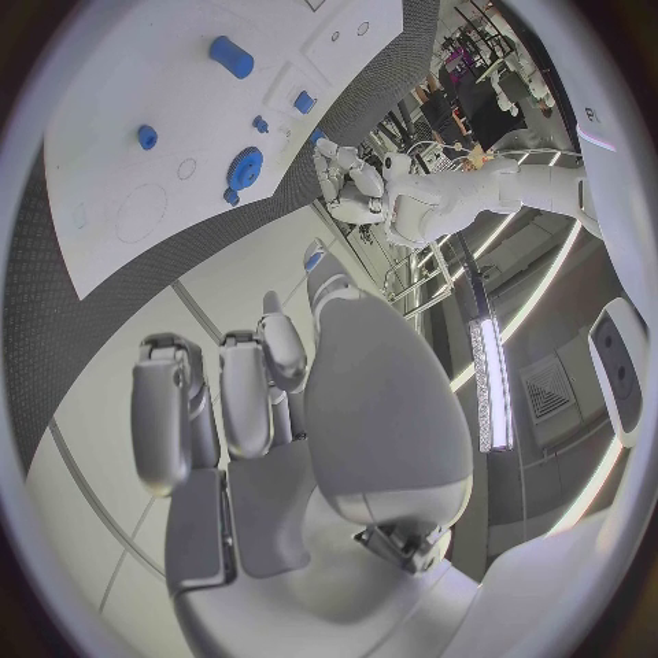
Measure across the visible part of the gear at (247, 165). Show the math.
Real span ≈ 6.1 cm
Edge pixels: (234, 191), (256, 148)
Span in pixels = √((256 − 234)² + (191 − 148)²) = 48 px
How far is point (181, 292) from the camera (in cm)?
81.5
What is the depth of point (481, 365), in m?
0.488
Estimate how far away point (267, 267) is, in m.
1.192
